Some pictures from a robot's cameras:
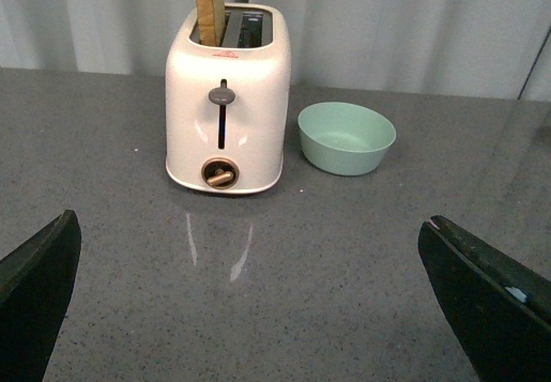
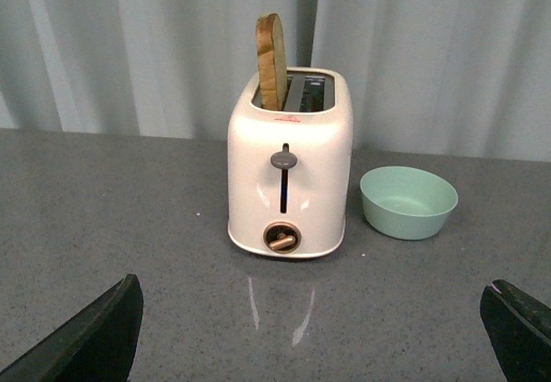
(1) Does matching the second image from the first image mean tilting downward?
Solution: No
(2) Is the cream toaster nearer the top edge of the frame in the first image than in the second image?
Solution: Yes
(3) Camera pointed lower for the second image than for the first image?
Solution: No
